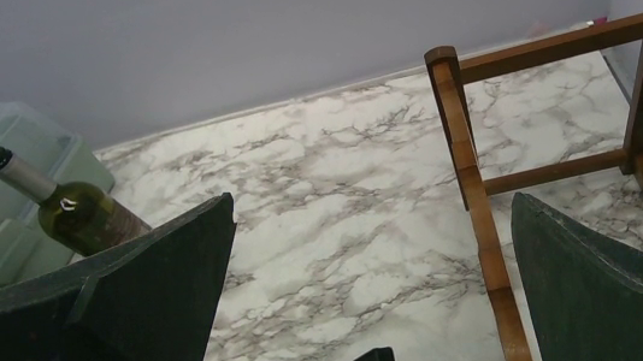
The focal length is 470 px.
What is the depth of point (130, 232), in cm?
59.1
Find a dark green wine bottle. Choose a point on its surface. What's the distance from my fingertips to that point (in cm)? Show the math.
Where the fingertips would meet: at (370, 206), depth ~ 14.9 cm
Dark green wine bottle: at (78, 213), depth ~ 54.1 cm
Ahead = object depth - fingertip depth = 54.1 - 14.9 = 39.2 cm
Right of the fingertips ~ -35.3 cm
Down from the fingertips ~ 6.1 cm
Total distance = sqrt(ahead**2 + right**2 + down**2) = sqrt(39.2**2 + (-35.3)**2 + 6.1**2) = 53.1 cm
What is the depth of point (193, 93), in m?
0.844
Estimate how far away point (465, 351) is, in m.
0.521
